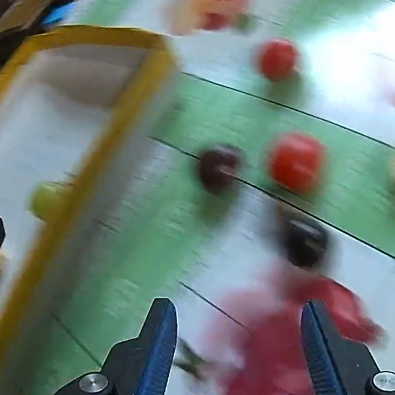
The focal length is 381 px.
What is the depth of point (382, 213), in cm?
18.7
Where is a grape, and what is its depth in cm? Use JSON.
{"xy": [46, 198], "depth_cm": 23.0}
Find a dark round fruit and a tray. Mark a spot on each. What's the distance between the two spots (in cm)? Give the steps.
Dark round fruit: at (220, 167), depth ≈ 20.7 cm
Tray: at (106, 139), depth ≈ 20.6 cm
Offset across the image ≈ 6.7 cm
Depth offset = 20.7 − 20.6 = 0.1 cm
Distance = √(offset across the image² + depth offset²) = √(6.7² + 0.1²) = 6.7 cm
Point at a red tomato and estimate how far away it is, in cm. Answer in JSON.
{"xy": [296, 161], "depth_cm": 18.8}
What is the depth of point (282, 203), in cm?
20.7
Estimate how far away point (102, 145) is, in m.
0.204
